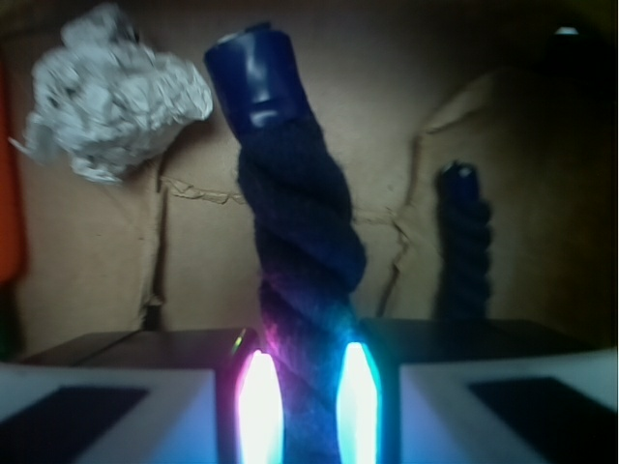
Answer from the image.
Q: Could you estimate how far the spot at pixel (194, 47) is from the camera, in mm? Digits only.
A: 106
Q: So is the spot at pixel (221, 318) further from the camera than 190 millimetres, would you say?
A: no
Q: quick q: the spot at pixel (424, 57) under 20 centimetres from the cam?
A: yes
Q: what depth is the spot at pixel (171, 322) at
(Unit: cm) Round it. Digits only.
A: 12
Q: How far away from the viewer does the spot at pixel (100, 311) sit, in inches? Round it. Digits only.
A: 5
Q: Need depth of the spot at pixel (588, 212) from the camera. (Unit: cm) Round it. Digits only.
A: 11
